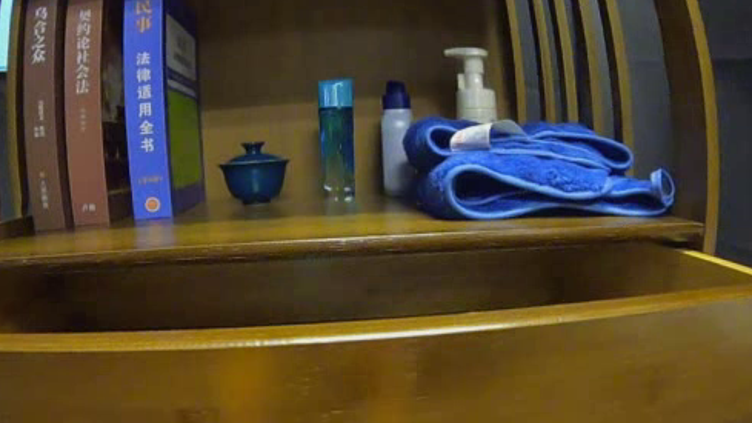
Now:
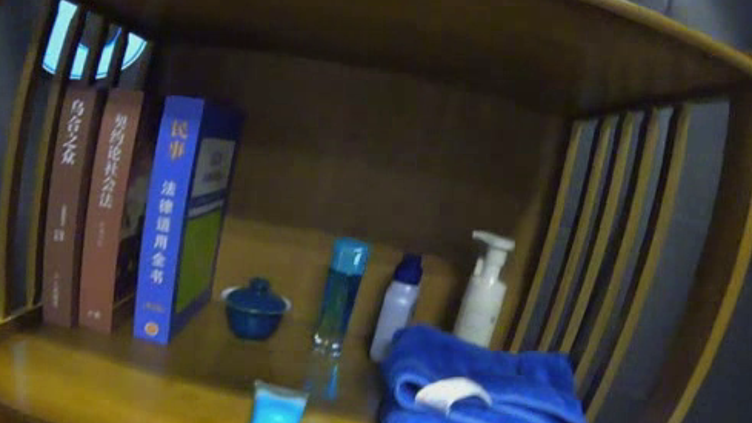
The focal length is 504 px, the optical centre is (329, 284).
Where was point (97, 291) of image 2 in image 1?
[88, 181]
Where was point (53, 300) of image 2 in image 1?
[42, 202]
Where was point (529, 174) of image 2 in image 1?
[477, 10]
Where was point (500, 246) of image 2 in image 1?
[474, 55]
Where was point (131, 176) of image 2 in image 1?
[103, 62]
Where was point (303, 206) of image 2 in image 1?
[274, 82]
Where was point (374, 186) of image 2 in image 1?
[335, 49]
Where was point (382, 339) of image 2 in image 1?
[392, 164]
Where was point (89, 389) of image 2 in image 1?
[102, 240]
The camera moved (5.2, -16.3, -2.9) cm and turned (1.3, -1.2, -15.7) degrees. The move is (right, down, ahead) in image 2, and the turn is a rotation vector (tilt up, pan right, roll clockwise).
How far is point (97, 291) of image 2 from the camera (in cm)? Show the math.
Same point in image 1: (88, 181)
Lens distortion: too large to triangulate
Depth by eye ~ 45.7 cm
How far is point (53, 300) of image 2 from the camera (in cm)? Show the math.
Same point in image 1: (42, 202)
Lens distortion: too large to triangulate
Depth by eye ~ 44.6 cm
